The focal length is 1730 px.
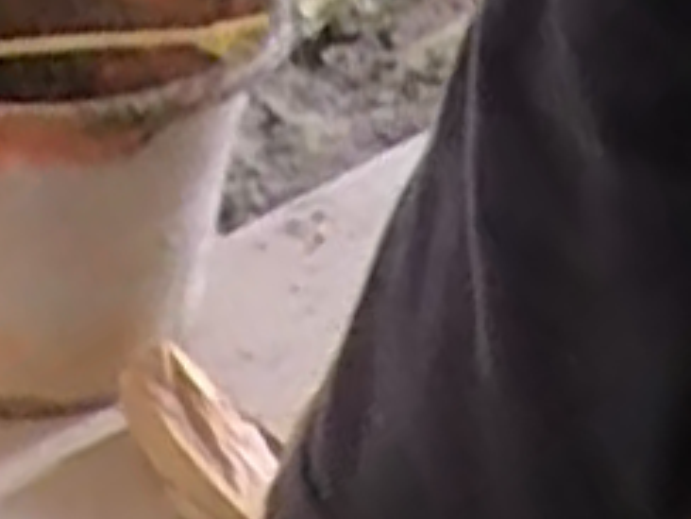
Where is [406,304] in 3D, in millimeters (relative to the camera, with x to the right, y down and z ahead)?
(11, 8, 311)

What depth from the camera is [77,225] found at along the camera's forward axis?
0.774 m

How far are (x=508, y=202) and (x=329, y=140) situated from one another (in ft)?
3.319

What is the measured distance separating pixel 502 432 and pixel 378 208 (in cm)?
81.4

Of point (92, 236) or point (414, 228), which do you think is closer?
point (414, 228)

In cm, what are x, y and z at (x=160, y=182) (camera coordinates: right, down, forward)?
(-8.5, -3.5, 79.1)

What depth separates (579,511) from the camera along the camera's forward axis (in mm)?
284

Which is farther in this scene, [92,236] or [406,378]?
[92,236]

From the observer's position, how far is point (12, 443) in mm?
845

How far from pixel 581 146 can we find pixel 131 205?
0.529 metres

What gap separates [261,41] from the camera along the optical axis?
791mm

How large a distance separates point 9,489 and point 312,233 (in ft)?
1.053

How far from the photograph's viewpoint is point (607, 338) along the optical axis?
0.273 meters

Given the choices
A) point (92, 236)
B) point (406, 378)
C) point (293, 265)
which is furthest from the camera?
point (293, 265)

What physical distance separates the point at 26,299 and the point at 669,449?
0.561 meters

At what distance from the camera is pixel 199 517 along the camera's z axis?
767 mm

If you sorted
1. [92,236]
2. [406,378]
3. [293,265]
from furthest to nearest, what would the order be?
[293,265] → [92,236] → [406,378]

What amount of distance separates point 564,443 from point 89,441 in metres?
0.606

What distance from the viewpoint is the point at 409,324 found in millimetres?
309

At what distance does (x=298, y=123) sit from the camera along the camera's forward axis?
1.269m

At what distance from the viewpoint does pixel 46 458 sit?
0.839m

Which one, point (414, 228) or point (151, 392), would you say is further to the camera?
point (151, 392)

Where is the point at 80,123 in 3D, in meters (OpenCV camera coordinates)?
(-0.114, -0.059, 0.745)
